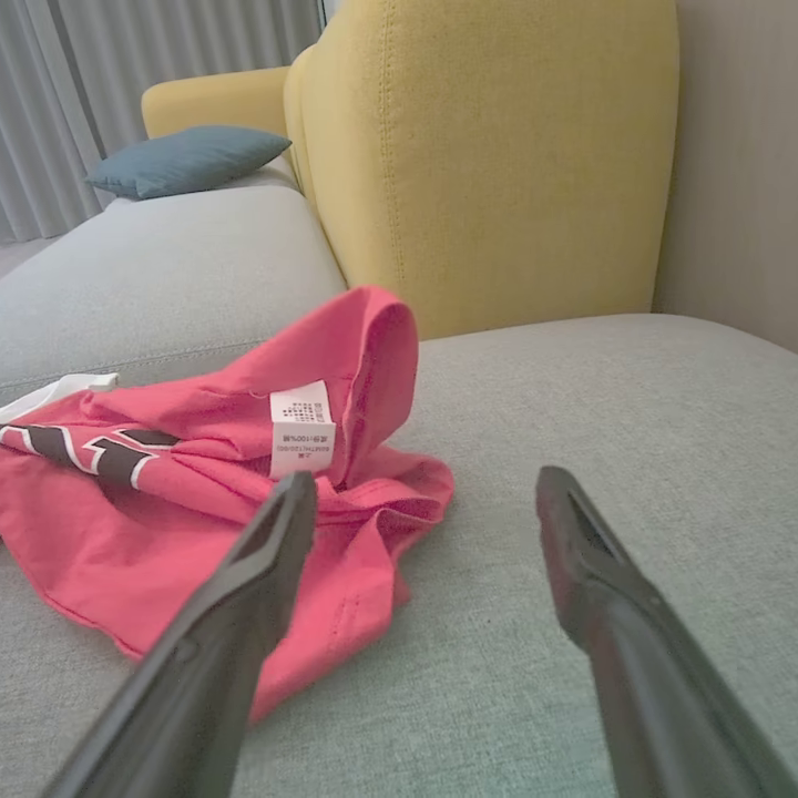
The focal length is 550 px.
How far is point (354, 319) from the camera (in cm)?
23.1
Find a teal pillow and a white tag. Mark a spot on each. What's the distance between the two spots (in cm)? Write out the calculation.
Teal pillow: at (203, 156), depth ≈ 149.1 cm
White tag: at (302, 450), depth ≈ 22.9 cm
Difference across the image ≈ 96.3 cm
Depth difference = 149.1 − 22.9 = 126.2 cm
Total distance = √(difference across the image² + depth difference²) = √(96.3² + 126.2²) = 158.7 cm
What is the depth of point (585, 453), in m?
0.28
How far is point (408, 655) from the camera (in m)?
0.19
